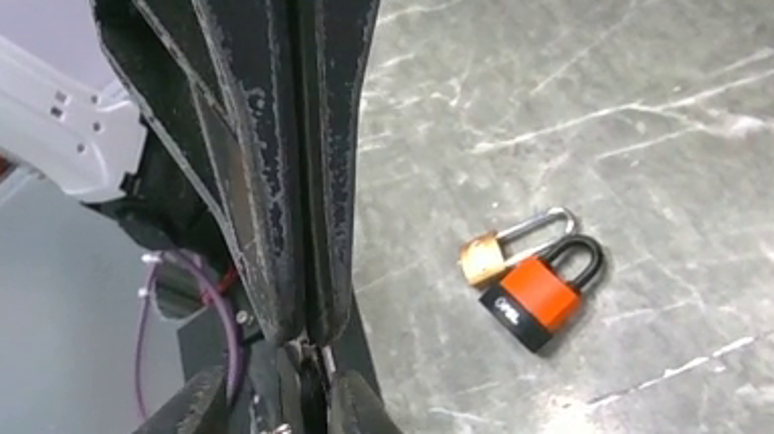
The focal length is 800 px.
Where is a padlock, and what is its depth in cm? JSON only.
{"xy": [530, 301], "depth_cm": 46.0}
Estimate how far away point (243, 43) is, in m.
0.12
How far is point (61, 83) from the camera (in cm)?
49.4
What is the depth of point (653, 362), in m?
0.43
